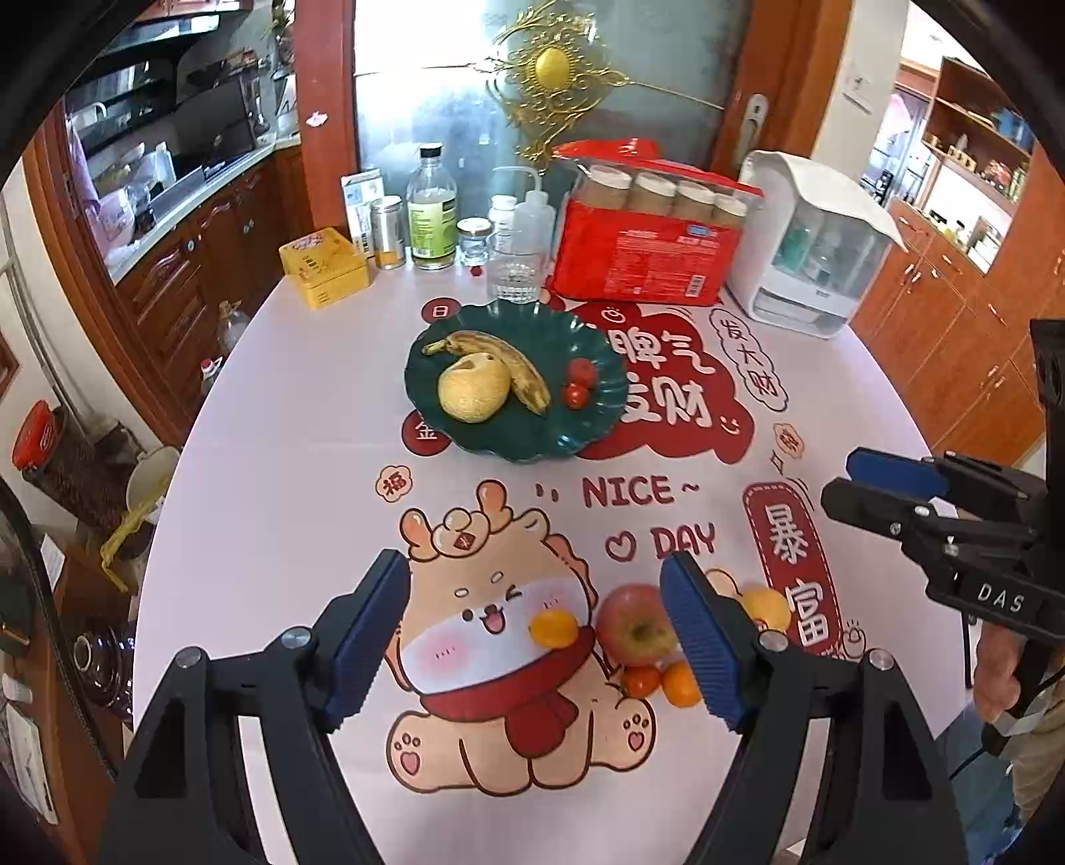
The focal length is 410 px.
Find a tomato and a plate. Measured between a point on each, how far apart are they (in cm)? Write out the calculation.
Tomato: at (641, 679), depth ≈ 26.6 cm
Plate: at (506, 443), depth ≈ 39.4 cm
Offset across the image ≈ 20.9 cm
Depth offset = 39.4 − 26.6 = 12.8 cm
Distance = √(offset across the image² + depth offset²) = √(20.9² + 12.8²) = 24.5 cm
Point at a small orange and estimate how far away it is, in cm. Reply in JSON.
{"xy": [553, 629], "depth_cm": 28.4}
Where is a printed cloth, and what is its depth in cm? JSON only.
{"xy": [267, 433], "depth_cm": 38.4}
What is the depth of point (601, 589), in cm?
33.1
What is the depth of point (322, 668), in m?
0.07
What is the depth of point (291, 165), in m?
1.39
